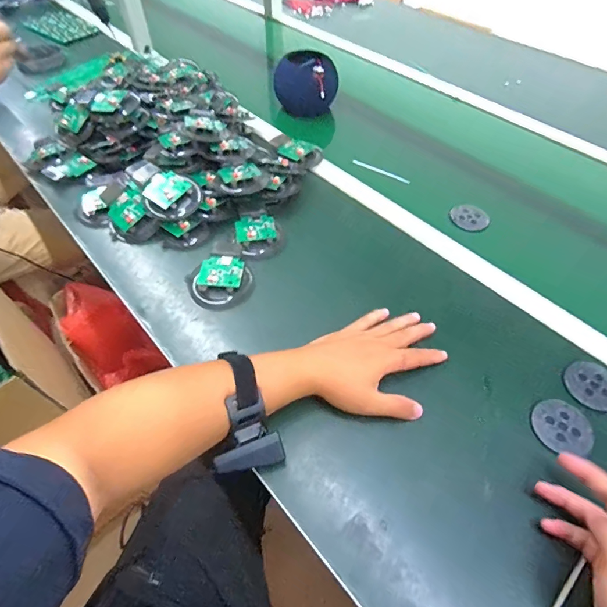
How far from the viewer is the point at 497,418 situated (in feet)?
1.447

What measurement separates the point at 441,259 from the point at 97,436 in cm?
50.3

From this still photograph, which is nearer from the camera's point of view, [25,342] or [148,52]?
[25,342]

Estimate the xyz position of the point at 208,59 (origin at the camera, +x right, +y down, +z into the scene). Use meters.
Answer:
(-0.550, -1.411, 2.210)

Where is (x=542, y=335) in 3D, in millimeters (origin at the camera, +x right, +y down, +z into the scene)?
(316, 43, 505)

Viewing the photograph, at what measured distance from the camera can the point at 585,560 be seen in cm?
35.5

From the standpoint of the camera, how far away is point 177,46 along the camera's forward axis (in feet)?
7.037

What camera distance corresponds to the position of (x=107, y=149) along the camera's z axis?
2.236 ft

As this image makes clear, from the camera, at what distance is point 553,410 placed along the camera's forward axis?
444mm

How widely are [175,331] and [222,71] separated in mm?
2271

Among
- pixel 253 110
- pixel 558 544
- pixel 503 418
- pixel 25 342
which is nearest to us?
pixel 558 544

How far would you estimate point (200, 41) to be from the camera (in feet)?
6.999

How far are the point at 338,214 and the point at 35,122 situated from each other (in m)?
0.741

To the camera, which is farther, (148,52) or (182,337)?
(148,52)

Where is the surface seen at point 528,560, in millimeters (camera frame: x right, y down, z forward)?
(212, 242, 360)

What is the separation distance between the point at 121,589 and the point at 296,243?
1.628 ft

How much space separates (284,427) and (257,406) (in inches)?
2.56

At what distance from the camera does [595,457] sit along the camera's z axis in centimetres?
41.1

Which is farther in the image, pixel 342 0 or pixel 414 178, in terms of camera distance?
pixel 342 0

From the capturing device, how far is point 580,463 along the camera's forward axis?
36.9 cm

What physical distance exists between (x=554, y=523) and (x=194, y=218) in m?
0.587

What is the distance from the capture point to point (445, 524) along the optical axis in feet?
1.240

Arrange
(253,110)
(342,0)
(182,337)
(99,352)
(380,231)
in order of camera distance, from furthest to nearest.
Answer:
(253,110)
(342,0)
(99,352)
(380,231)
(182,337)
